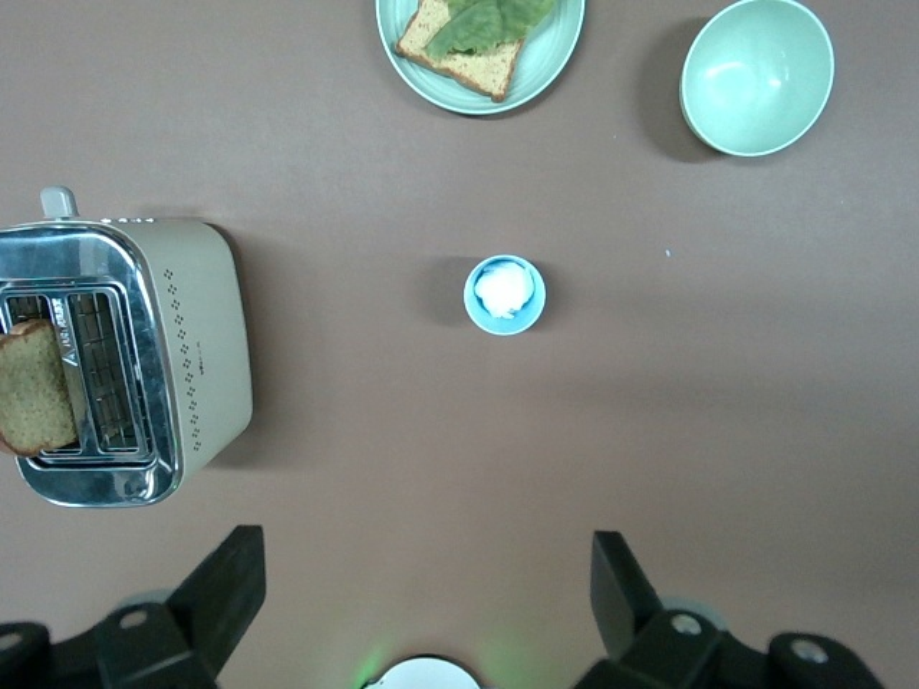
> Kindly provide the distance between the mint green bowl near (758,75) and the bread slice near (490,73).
10.3 inches
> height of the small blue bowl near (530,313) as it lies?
2.7 inches
